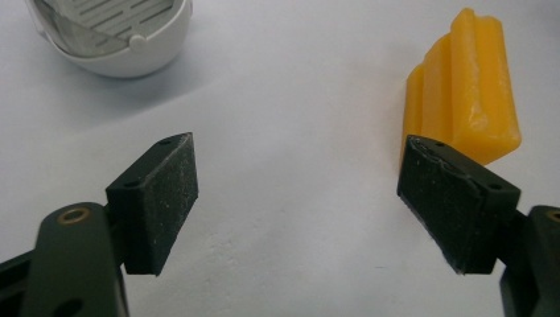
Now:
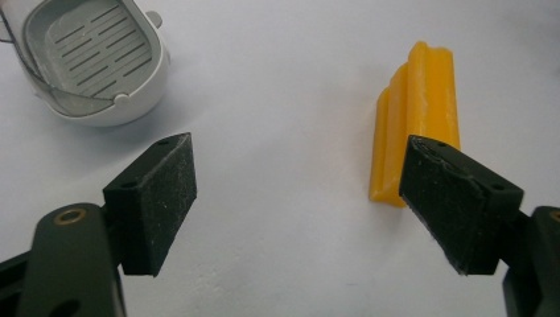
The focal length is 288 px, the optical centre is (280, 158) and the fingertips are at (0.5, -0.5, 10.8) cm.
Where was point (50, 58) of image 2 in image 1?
[60, 1]
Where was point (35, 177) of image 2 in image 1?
[32, 126]
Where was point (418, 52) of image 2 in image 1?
[464, 18]
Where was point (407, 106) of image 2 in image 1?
[450, 76]
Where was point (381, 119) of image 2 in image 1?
[413, 97]
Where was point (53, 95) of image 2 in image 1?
[57, 27]
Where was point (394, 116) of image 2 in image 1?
[433, 89]
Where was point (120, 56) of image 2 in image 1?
[137, 2]
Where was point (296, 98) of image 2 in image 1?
[321, 70]
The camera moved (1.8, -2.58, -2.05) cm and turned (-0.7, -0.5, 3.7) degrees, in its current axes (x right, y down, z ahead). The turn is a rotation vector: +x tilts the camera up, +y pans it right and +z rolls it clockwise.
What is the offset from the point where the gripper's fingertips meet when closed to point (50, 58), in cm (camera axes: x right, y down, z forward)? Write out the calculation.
In image 1: (60, 1)
Lens distortion: small
Corrected for the turn = (60, 1) rotated by (0.7, 0.5, -3.7) degrees = (53, 12)
Shift in y = 12 - 58 = -46 px
Pixels from centre = 12 - 158 = -146 px
Depth = (focal length * move down - pixels from centre * move ahead) / shift = (288 * (-2.58) - (-146) * (-2.05)) / (-46) = (-743.04 - 299.3) / (-46) = -1042.34 / (-46) = 22.7 cm
Right of the camera ≈ -18.3 cm
Down from the camera ≈ -8.0 cm
From the fingertips = (right, down, depth) - fingertips = (-18.3, -8.0, 22.7) - (0.5, -0.5, 10.8) = (-18.8, -7.5, 11.9) cm
Is that point where the fingertips would close? no
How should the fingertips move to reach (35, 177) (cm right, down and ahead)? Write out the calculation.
In image 1: (32, 126)
Lens distortion: small
Corrected for the turn = (32, 126) rotated by (0.7, 0.5, -3.7) degrees = (34, 139)
Shift in y = 139 - 177 = -38 px
Pixels from centre = 139 - 158 = -19 px
Depth = (focal length * move down - pixels from centre * move ahead) / shift = (288 * (-2.58) - (-19) * (-2.05)) / (-38) = (-743.04 - 38.95) / (-38) = -781.99 / (-38) = 20.6 cm
Right of the camera ≈ -17.8 cm
Down from the camera ≈ 1.4 cm
From the fingertips = (right, down, depth) - fingertips = (-17.8, 1.4, 20.6) - (0.5, -0.5, 10.8) = (-18.3, 1.9, 9.8) cm
Is that point where the fingertips would close? no
